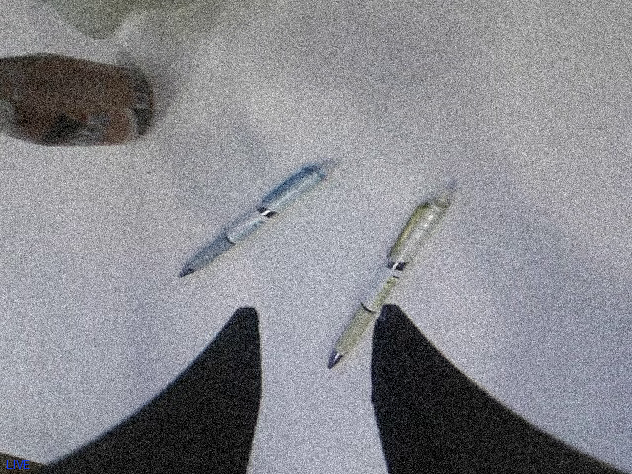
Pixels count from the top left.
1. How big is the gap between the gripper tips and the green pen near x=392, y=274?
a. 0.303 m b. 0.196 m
b. 0.196 m
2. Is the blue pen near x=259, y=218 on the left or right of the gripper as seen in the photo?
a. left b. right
a. left
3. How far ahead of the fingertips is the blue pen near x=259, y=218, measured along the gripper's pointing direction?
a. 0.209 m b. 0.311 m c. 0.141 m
a. 0.209 m
